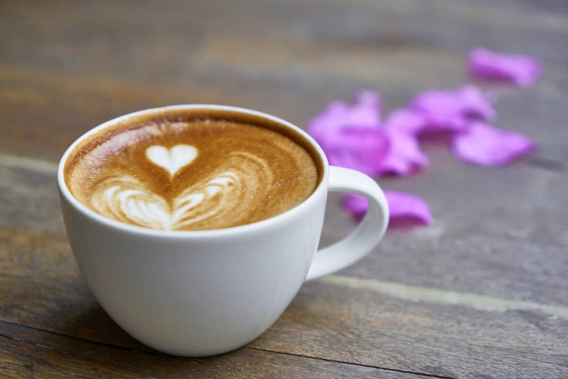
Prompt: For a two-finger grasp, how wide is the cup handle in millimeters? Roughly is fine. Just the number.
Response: 27

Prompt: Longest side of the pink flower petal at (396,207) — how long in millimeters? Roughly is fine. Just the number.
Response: 40

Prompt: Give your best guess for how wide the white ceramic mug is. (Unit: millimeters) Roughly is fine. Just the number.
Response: 100

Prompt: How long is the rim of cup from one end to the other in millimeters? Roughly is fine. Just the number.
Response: 88

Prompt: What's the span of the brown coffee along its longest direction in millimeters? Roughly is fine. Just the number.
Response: 92

